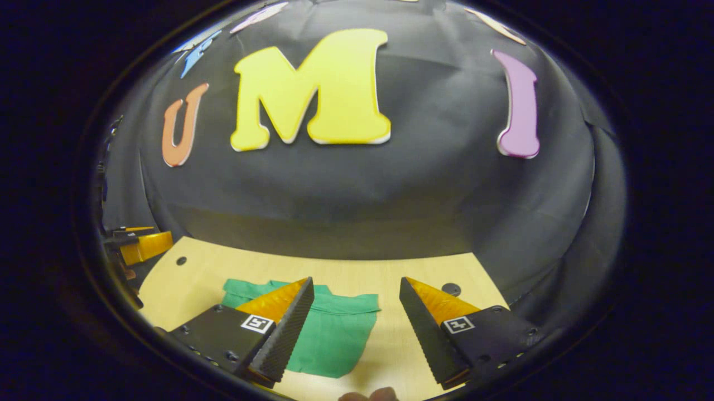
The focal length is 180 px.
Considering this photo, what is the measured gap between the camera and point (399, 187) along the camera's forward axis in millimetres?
326

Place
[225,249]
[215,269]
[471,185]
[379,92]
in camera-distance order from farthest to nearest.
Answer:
1. [225,249]
2. [215,269]
3. [471,185]
4. [379,92]

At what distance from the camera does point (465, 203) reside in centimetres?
34.0

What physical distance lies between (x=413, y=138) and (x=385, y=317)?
1.300 ft

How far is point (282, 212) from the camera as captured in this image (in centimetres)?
37.0

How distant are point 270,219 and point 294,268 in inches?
6.70

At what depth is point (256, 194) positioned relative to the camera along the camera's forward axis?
35.2 centimetres

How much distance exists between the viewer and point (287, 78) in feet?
0.806

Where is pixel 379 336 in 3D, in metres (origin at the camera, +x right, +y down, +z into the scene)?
(0.041, 0.287, 0.252)

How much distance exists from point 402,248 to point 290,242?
0.291 m

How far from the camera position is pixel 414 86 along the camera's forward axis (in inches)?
9.27

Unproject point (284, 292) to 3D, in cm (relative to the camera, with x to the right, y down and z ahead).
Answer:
(-5.5, 7.3, 11.0)

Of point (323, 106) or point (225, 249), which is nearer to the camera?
point (323, 106)

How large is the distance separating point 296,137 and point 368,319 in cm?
43.3

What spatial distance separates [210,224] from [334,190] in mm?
435

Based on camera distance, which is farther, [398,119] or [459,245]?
[459,245]

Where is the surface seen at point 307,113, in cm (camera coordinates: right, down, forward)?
(-9.2, -19.0, 27.8)

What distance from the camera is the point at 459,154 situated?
27.8cm

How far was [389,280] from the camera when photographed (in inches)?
15.88

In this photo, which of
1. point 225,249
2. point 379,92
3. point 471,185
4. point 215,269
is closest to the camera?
point 379,92

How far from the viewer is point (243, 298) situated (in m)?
0.306

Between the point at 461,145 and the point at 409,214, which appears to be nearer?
the point at 461,145

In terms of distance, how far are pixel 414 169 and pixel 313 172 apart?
0.613 feet
